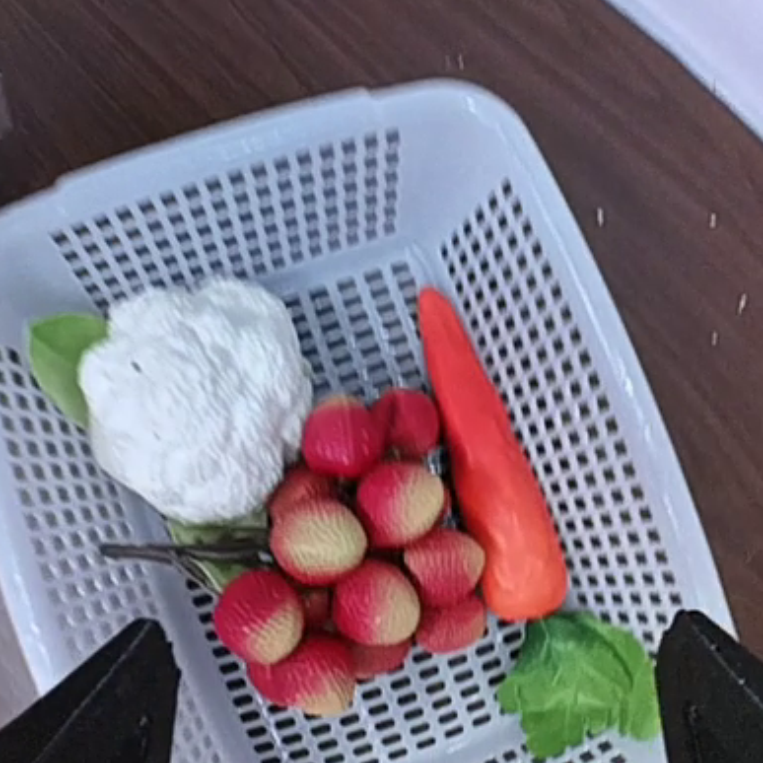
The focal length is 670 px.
How far away along the pointing direction is the bumpy white cauliflower from the gripper fingertips (centimeters)?
That'd be 16.0 centimeters.
What's the forward offset of the smooth orange carrot from the fingertips along the tool axis (centimeters)?
I'd say 19.5 centimeters.
Is the smooth orange carrot within 5 centimeters of the gripper's line of approach?
nope
